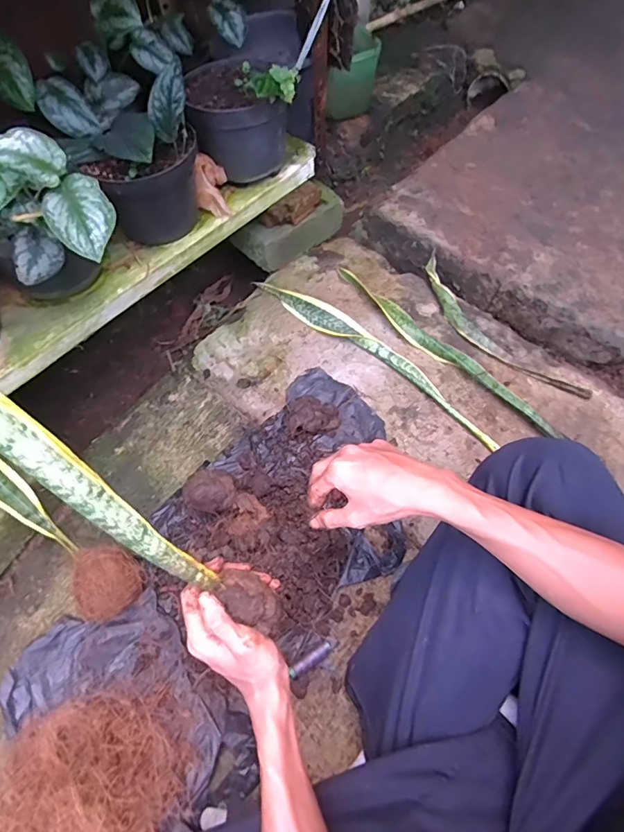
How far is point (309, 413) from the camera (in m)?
0.711
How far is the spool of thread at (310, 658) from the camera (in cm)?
57.7
